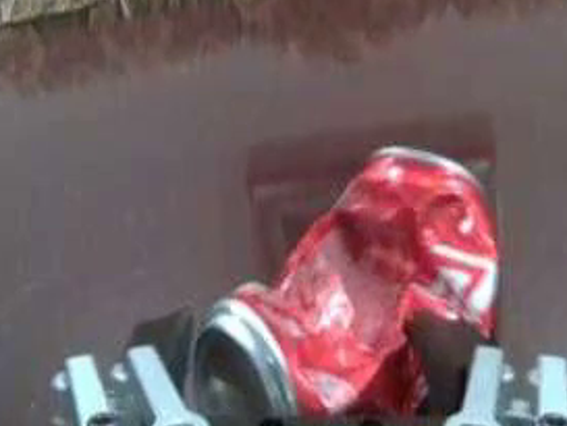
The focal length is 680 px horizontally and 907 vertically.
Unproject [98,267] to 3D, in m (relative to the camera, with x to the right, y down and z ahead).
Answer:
(-0.102, 0.022, 0.373)

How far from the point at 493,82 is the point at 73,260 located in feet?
0.911

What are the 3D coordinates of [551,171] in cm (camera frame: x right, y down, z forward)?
(14.1, -1.7, 35.9)

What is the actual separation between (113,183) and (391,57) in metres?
0.217

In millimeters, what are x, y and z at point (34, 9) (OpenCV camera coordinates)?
(-402, -246, 1058)

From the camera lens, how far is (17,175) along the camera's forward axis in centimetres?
47.4

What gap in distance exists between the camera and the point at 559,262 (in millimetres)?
307

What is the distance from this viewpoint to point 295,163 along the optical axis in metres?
0.416

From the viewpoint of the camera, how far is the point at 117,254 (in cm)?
37.8

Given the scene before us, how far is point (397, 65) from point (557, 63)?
0.356ft

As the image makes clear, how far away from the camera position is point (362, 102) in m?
0.459

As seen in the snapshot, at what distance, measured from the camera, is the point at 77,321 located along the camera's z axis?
1.113ft

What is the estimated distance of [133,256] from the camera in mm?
375

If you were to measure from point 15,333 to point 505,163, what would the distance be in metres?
0.267

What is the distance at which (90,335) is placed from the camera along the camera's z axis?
0.330 m

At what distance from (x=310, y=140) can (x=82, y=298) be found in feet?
0.525

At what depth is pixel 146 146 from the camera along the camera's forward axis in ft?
1.553
